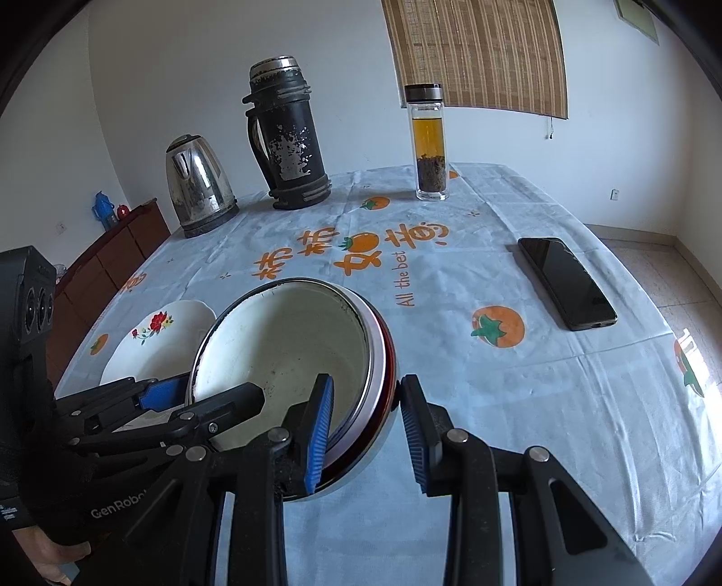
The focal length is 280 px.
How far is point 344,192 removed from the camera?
560mm

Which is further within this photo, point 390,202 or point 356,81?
point 356,81

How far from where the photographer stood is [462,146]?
1476 mm

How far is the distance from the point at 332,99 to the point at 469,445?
73.03 inches

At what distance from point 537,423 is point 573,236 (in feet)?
1.05

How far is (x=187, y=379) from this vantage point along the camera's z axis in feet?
0.49

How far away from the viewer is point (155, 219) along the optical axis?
1840mm

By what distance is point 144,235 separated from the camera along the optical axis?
5.685 ft

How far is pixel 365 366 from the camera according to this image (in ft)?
0.39

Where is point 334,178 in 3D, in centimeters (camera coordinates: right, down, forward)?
(-7.6, -34.2, 66.0)

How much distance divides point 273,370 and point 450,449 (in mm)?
132

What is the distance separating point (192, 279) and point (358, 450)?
42.6 cm

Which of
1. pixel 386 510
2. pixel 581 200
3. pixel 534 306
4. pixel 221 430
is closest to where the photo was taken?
pixel 221 430

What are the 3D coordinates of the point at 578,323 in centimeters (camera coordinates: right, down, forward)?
(21.0, 1.3, 21.2)

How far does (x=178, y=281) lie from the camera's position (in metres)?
0.41

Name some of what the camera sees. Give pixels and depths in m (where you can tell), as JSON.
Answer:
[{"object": "worn black thermos", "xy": [289, 135], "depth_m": 0.433}, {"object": "dark red band", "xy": [390, 369]}, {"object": "black phone", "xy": [566, 282], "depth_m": 0.252}, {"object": "glass tea bottle", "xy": [429, 144]}, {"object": "steel kettle", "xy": [199, 185], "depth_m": 0.511}, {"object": "table", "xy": [519, 406], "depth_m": 0.177}]

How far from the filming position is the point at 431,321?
255 millimetres

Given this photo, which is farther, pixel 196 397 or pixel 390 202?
pixel 390 202
